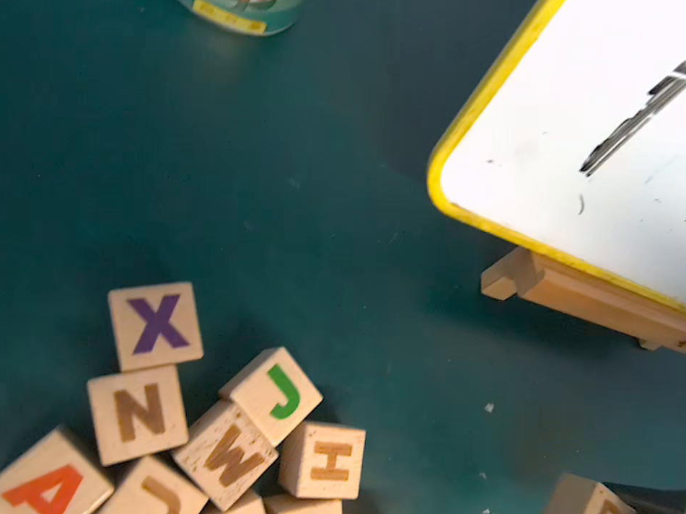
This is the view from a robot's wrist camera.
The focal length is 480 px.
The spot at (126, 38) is 0.0 cm above the table.
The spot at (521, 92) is 10.3 cm above the table.
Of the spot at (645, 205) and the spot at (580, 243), the spot at (580, 243) is lower.
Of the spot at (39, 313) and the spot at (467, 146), the spot at (467, 146) is higher.
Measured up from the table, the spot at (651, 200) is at 9.3 cm.
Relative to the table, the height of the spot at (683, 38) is 14.0 cm.
